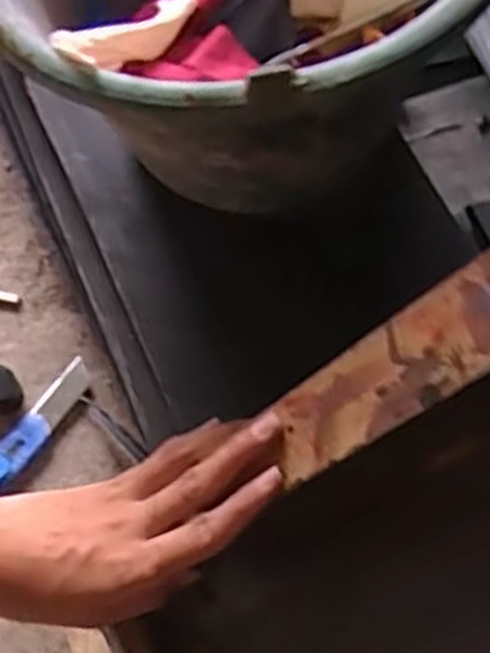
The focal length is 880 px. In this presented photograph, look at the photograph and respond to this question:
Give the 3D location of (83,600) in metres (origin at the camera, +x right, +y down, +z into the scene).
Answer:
(-0.070, 0.120, 0.376)

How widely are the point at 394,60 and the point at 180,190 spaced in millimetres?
173

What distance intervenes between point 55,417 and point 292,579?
0.194 m

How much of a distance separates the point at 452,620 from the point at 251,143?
22.7cm

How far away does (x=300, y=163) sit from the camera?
463mm

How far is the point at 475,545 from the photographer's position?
0.338 m

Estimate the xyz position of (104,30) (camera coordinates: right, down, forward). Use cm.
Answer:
(-6.2, -12.9, 39.3)

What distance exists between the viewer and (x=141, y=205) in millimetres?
528

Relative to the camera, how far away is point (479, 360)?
30.3 centimetres

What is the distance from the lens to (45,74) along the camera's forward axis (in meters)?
0.375

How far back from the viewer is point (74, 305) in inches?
22.27

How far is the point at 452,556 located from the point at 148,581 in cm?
12.8

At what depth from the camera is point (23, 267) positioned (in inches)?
22.73

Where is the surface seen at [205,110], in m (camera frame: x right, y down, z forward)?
(-0.016, -0.087, 0.363)

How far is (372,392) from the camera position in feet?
1.090

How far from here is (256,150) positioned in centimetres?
42.9
